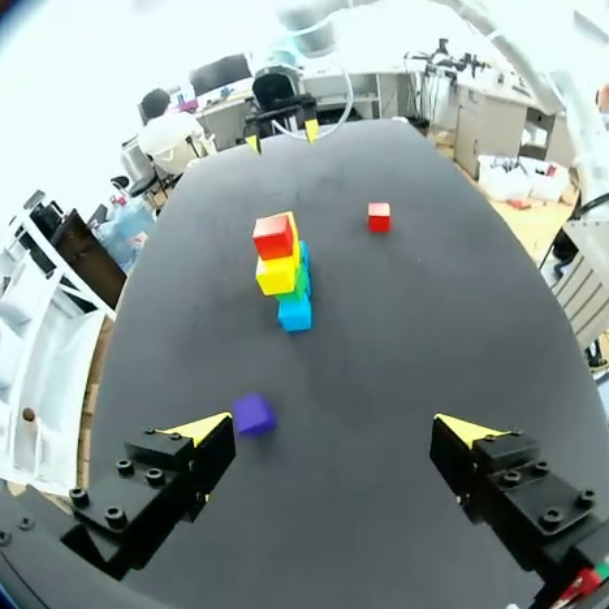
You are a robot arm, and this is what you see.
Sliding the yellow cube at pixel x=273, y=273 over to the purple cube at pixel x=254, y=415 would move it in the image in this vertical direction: down.
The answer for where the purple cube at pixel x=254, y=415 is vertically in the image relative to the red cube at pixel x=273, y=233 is down.
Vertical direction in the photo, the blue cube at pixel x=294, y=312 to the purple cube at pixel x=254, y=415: down.
